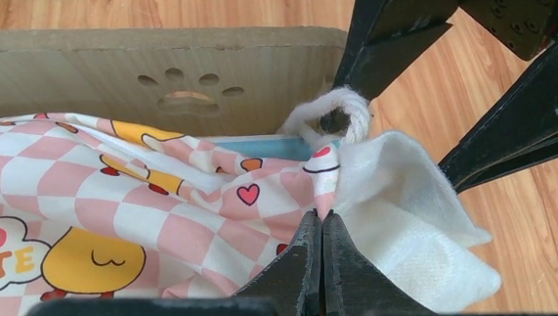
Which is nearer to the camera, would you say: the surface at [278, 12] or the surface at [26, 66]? surface at [26, 66]
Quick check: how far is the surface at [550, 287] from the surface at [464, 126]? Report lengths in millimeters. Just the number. 147
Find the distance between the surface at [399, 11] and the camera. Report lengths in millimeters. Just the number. 141
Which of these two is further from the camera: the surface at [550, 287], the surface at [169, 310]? surface at [550, 287]
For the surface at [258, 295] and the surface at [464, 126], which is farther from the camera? surface at [464, 126]
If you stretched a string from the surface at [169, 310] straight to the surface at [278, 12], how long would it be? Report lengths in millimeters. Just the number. 402
